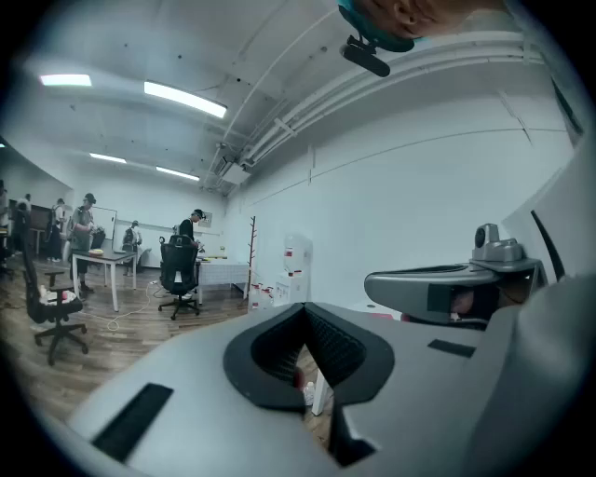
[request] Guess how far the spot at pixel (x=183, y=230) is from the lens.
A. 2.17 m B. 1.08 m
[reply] A
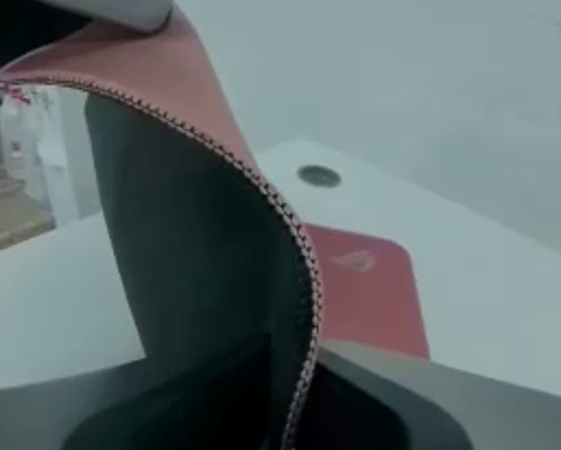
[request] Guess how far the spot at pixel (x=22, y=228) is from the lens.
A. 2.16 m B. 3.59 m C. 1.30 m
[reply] C
